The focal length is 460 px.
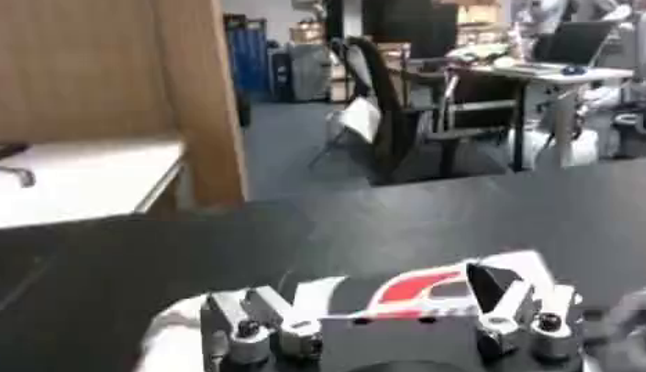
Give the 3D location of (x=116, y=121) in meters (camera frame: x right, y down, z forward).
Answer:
(-0.590, -0.189, 1.363)

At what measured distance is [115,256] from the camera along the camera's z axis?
0.553 m

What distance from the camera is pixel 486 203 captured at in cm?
57.1

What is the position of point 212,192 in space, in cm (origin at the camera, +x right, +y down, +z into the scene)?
(-28.9, 1.7, 124.1)

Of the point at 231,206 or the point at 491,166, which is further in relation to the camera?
the point at 491,166

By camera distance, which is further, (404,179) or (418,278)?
(404,179)

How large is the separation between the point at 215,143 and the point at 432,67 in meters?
1.638

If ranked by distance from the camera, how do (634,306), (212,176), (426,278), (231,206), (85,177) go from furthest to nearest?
(212,176), (85,177), (231,206), (426,278), (634,306)

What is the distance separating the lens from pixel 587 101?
1.978 meters

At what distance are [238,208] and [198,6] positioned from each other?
23.19 inches

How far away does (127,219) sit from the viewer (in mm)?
657

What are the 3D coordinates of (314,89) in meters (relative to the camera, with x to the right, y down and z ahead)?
(-0.099, -1.319, 6.195)

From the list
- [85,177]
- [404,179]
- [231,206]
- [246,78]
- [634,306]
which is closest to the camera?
[634,306]

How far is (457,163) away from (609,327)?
1.419 m

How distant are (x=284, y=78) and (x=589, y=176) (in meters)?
6.206

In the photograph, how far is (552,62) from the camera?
1.907 meters

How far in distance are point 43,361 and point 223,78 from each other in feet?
2.481

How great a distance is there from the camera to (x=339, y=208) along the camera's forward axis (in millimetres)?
610

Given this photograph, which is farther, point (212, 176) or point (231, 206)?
point (212, 176)

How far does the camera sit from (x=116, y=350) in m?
0.389

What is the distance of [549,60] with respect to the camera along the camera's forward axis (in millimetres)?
1922

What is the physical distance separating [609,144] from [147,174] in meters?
3.064

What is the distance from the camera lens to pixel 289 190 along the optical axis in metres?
3.150
